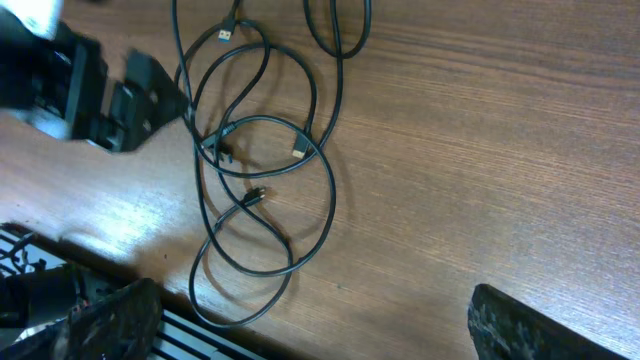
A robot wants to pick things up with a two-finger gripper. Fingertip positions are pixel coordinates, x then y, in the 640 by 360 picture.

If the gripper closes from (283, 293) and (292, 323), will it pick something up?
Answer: No

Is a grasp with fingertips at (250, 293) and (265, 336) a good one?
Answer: Yes

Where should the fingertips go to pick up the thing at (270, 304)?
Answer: [[239, 308], [245, 333]]

